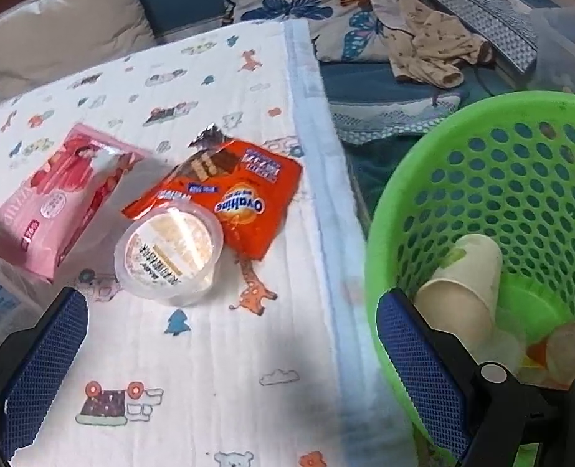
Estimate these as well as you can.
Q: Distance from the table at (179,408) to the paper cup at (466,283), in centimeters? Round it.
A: approx 21 cm
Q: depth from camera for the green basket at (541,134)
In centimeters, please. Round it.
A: The depth is 26 cm.
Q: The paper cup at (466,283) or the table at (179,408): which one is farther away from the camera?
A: Looks like the paper cup.
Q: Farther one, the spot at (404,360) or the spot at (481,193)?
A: It's the spot at (481,193).
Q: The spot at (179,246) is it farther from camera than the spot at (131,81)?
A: No.
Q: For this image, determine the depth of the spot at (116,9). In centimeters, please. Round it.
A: That's 92 cm.
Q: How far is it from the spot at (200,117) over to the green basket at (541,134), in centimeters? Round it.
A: About 31 cm, straight-line.
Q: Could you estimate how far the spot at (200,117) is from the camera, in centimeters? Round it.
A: Maybe 35 cm.
